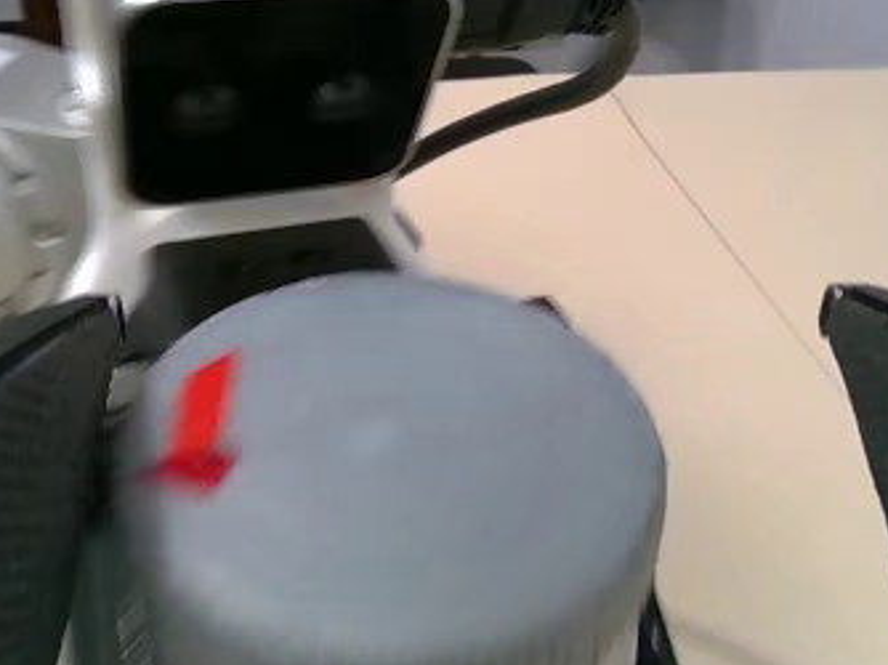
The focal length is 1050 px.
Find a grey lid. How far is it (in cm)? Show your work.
Position in the image: (440, 498)
Edges: (229, 474), (663, 474)
Size in the image = 663 - 229 = 434 px
Real size ≈ 3.5 cm
Depth = focal length · real size / size in the image = 1050 · 3.5 / 434 = 8.5 cm
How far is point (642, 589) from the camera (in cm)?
8.1
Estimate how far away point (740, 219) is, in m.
0.54
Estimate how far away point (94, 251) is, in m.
0.16
